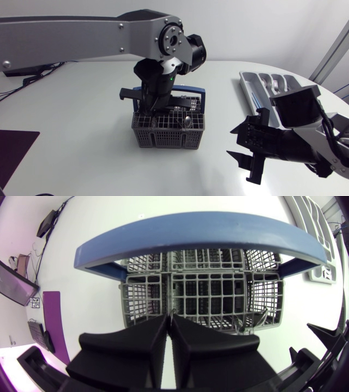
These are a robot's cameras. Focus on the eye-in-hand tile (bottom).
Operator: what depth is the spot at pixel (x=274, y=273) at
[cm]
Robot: Around 11 cm.
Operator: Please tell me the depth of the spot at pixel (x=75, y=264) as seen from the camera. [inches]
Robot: 3 in from the camera.
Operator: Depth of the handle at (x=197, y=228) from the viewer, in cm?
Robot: Approximately 4 cm.
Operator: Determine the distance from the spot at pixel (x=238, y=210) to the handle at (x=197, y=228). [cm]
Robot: That's roughly 32 cm.
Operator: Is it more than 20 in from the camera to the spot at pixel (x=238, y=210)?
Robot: no
